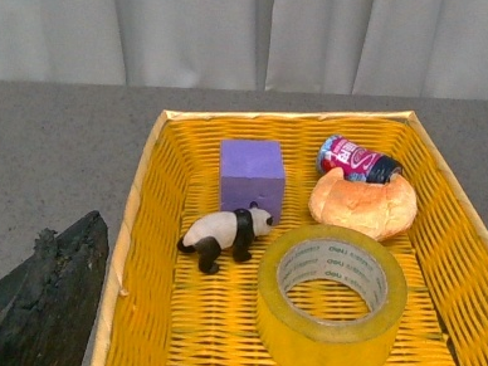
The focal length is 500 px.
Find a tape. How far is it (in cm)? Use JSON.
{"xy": [333, 352], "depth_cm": 33.7}
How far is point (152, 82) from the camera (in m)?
0.73
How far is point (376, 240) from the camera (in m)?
0.41
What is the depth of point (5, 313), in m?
0.07
